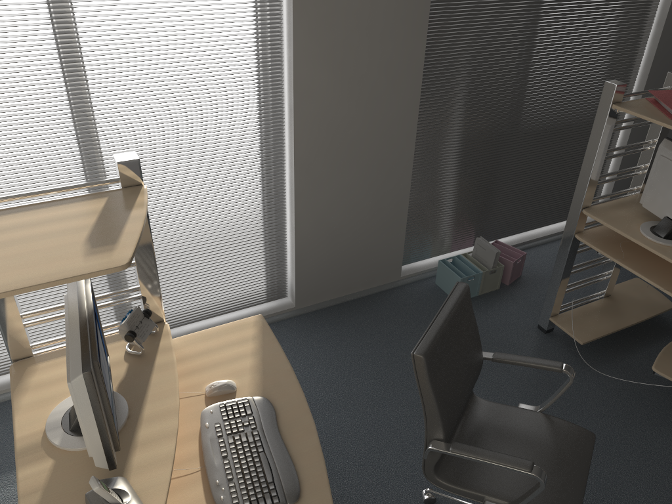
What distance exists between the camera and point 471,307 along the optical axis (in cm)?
229

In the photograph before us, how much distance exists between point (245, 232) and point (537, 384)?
73.4 inches

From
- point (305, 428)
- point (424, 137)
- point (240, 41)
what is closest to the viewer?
point (305, 428)

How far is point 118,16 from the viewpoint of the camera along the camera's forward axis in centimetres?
261

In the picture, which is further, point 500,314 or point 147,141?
point 500,314

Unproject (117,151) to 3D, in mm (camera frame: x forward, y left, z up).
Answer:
(2792, 1047, 480)

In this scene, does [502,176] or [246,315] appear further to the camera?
[502,176]

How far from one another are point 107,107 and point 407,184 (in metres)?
1.80

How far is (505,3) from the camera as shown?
3413 mm

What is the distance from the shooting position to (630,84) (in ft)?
14.0

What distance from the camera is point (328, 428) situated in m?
2.97

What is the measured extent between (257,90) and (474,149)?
63.3 inches

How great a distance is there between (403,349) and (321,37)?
1.82m

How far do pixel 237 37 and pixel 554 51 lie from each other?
211 centimetres

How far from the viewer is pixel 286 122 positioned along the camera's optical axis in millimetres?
3159

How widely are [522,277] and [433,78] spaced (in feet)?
5.29

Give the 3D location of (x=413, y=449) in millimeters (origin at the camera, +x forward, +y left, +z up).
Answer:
(2868, -380, -975)

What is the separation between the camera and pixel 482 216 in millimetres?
4235

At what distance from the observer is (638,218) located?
310 cm

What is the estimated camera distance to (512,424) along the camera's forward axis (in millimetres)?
2348

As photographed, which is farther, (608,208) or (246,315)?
(246,315)

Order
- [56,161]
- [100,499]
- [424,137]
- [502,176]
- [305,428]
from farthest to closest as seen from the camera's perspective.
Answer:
[502,176] > [424,137] > [56,161] > [305,428] > [100,499]

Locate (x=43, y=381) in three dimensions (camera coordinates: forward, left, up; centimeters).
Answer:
(197, 99, -44)
